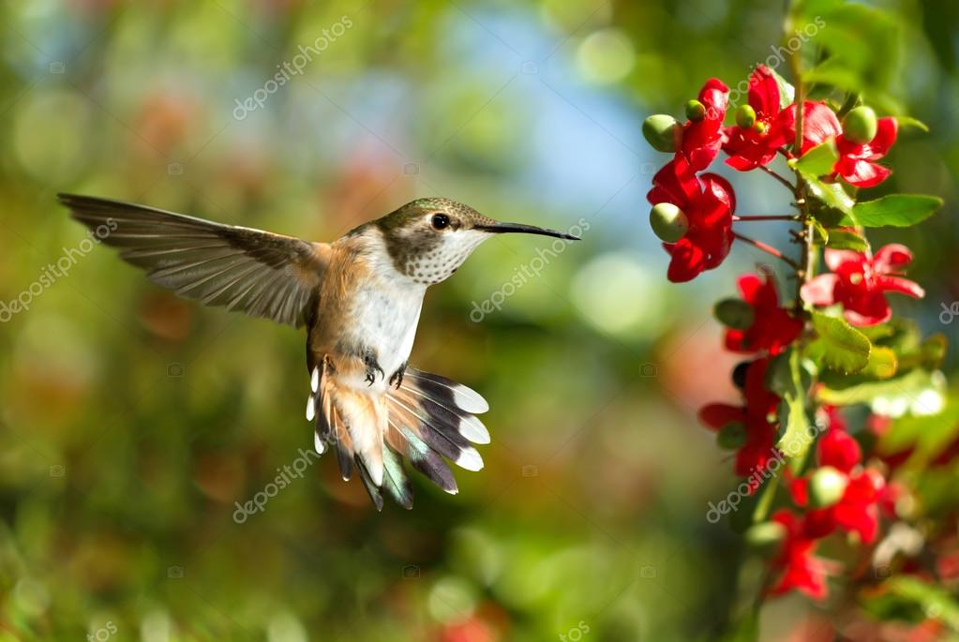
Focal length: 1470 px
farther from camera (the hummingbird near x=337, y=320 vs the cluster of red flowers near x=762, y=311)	The cluster of red flowers
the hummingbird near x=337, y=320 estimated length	0.079 m
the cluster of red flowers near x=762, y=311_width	0.037 m
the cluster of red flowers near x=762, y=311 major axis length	0.097 m
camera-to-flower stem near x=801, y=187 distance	0.244 m
